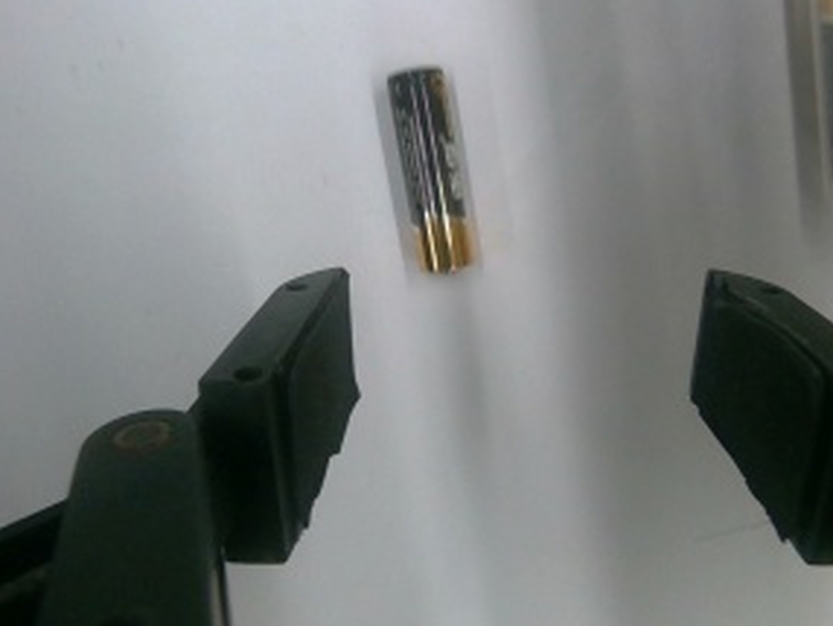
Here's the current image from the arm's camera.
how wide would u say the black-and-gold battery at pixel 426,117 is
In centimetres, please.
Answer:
1.4
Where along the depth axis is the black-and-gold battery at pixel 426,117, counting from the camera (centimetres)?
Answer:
15.1
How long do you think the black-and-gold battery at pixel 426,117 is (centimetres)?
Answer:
4.9
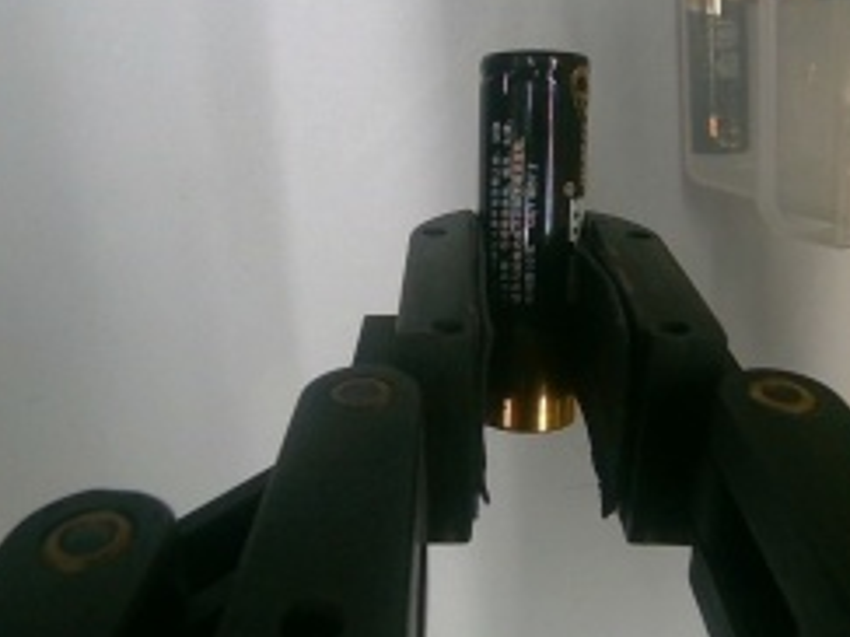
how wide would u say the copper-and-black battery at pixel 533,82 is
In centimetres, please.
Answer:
1.2
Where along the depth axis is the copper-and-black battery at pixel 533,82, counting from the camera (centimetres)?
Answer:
9.6
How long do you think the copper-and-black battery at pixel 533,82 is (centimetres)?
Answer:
5.0
